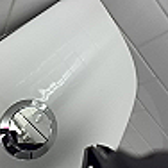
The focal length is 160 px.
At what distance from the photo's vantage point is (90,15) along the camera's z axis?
0.256m

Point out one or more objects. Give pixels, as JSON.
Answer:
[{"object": "round chrome flush button", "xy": [27, 129]}]

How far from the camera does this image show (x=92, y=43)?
262 mm

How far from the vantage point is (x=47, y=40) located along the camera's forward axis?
0.216 meters

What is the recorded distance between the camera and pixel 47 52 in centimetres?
21.8

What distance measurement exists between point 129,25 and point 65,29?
5.82 inches

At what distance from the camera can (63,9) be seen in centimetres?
23.1

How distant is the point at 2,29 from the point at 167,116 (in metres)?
0.394

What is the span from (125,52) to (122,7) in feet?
0.311

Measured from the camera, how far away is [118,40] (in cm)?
27.9

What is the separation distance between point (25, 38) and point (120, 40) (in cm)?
15.8

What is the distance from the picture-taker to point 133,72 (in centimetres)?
27.4

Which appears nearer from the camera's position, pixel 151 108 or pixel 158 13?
pixel 158 13

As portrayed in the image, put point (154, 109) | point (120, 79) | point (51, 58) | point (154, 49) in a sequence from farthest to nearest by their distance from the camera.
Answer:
point (154, 109) > point (154, 49) > point (120, 79) > point (51, 58)

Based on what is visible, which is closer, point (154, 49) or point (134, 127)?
point (154, 49)

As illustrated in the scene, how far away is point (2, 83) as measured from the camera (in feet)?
0.580

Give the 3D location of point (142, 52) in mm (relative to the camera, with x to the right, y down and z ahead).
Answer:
(115, -63, 340)

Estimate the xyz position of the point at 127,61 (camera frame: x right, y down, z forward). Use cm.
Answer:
(7.1, -3.6, 27.4)
